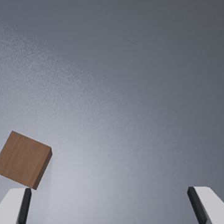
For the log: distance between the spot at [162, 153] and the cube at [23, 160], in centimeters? Roughly 12.3 cm
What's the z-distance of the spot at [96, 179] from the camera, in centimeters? Roughly 22.9 cm
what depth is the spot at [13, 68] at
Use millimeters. Roughly 248 mm
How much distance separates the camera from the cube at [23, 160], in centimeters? Roughly 19.2 cm
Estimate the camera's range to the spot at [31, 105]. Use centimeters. Roughly 24.0 cm
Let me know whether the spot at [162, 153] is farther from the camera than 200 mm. Yes
